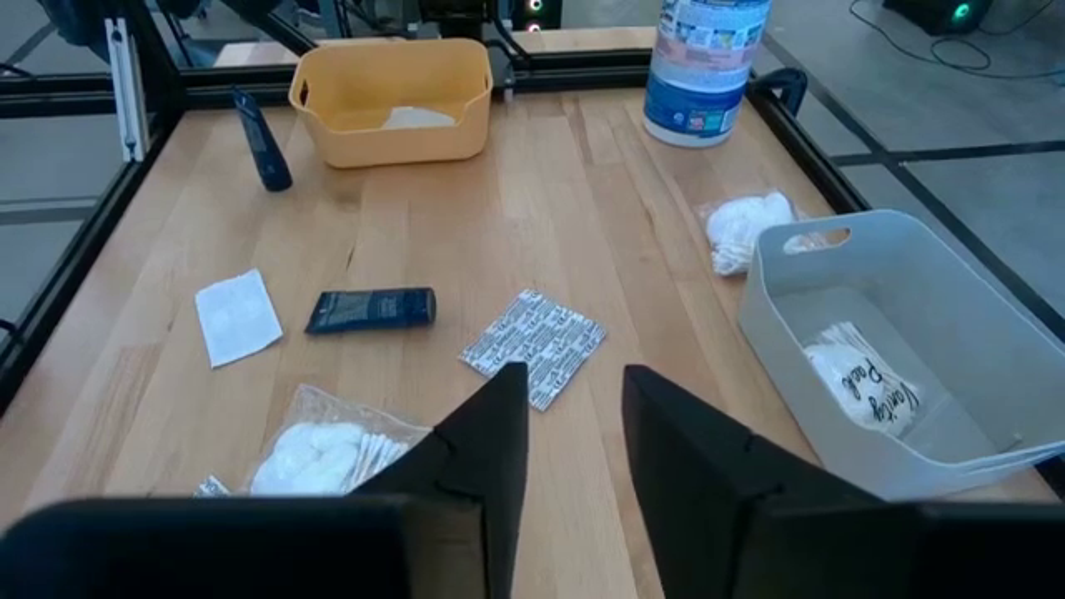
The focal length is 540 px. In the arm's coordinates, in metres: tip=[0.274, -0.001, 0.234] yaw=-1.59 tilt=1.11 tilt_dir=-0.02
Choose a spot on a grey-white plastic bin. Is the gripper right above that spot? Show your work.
Grey-white plastic bin: pixel (941, 283)
Where the gripper would land: below the image
Error right in the image: about 0.293 m
Error up in the image: about 0.219 m
Image right, in the arm's axes = (cos(yaw), sin(yaw)) = (cos(-1.59), sin(-1.59)) = (-0.019, -1.000)
Image up, in the arm's axes = (-sin(yaw), cos(yaw)) = (1.000, -0.019)
Move = error right * image right + error up * image up = 0.293 * (-0.019, -1.000) + 0.219 * (1.000, -0.019) = (0.213, -0.297) m
New position = tip + move = (0.274, -0.001) + (0.213, -0.297) = (0.487, -0.298) m
Distance to move = sqrt(0.213^2 + (-0.297)^2) = 0.365 m
Lined up (within 0.02 m)? 0.365 >= 0.02, so no
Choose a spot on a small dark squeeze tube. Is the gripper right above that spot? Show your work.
Small dark squeeze tube: pixel (370, 311)
Where the gripper would land: below the image
Error right in the image: about -0.138 m
Error up in the image: about 0.223 m
Image right, in the arm's axes = (cos(yaw), sin(yaw)) = (cos(-1.59), sin(-1.59)) = (-0.019, -1.000)
Image up, in the arm's axes = (-sin(yaw), cos(yaw)) = (1.000, -0.019)
Move = error right * image right + error up * image up = -0.138 * (-0.019, -1.000) + 0.223 * (1.000, -0.019) = (0.226, 0.134) m
New position = tip + move = (0.274, -0.001) + (0.226, 0.134) = (0.500, 0.133) m
Distance to move = sqrt(0.226^2 + 0.134^2) = 0.263 m
Lined up (within 0.02 m)? 0.263 >= 0.02, so no
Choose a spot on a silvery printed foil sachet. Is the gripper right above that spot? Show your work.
Silvery printed foil sachet: pixel (533, 343)
Where the gripper would land: below the image
Error right in the image: about -0.010 m
Error up in the image: about 0.208 m
Image right, in the arm's axes = (cos(yaw), sin(yaw)) = (cos(-1.59), sin(-1.59)) = (-0.019, -1.000)
Image up, in the arm's axes = (-sin(yaw), cos(yaw)) = (1.000, -0.019)
Move = error right * image right + error up * image up = -0.010 * (-0.019, -1.000) + 0.208 * (1.000, -0.019) = (0.208, 0.006) m
New position = tip + move = (0.274, -0.001) + (0.208, 0.006) = (0.482, 0.005) m
Distance to move = sqrt(0.208^2 + 0.006^2) = 0.208 m
Lined up (within 0.02 m)? 0.208 >= 0.02, so no
